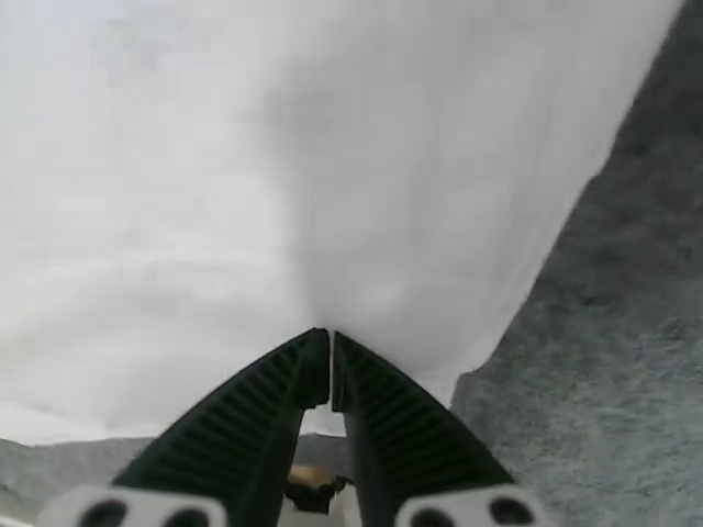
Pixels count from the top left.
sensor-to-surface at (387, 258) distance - 13.1 cm
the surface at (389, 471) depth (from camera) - 8.5 cm
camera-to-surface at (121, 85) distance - 10.8 cm
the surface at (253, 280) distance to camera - 14.0 cm
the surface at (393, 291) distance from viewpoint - 13.8 cm
